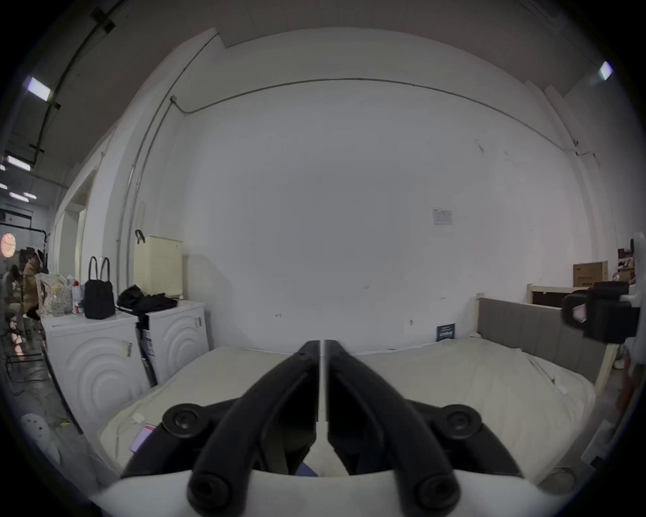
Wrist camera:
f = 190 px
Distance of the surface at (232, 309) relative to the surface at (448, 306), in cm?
approximately 170.8 centimetres
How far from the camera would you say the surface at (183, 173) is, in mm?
approximately 1579 millimetres
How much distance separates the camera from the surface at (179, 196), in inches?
approximately 61.2 inches
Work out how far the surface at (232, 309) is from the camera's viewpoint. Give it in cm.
approximately 139.8 centimetres
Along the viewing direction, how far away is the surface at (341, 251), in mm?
approximately 1359 millimetres
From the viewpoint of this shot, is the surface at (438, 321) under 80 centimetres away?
no
